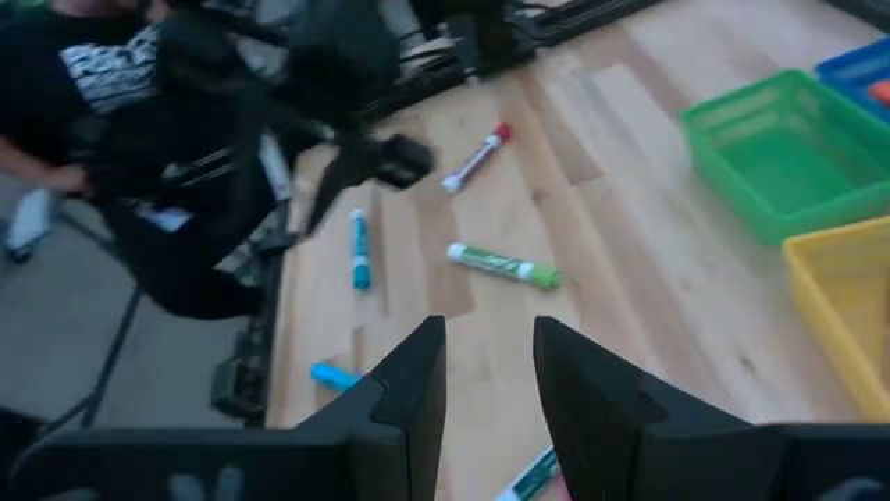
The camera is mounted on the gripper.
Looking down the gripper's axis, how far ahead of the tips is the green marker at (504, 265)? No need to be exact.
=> 310 millimetres.
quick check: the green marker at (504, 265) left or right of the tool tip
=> Right.
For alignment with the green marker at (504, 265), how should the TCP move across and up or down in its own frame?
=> Right 45 millimetres, then down 109 millimetres.
